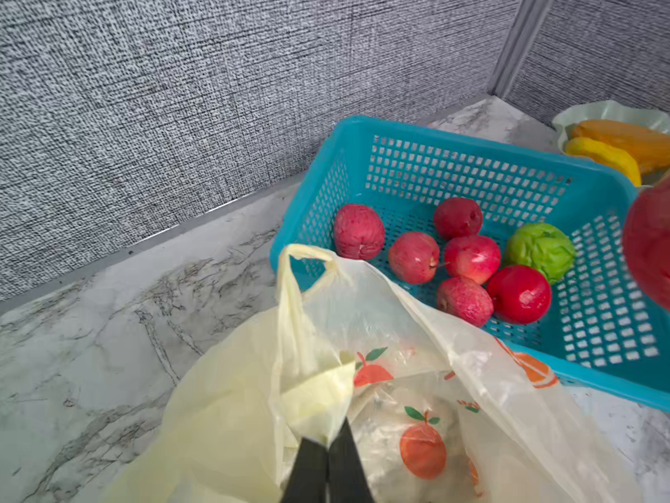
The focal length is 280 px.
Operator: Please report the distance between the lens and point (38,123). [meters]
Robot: 0.271 metres
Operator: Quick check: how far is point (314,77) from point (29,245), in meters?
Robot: 0.428 metres
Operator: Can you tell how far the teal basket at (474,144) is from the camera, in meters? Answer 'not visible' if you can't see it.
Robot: 0.376 metres
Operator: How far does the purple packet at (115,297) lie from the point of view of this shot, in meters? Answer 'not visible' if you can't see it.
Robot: not visible
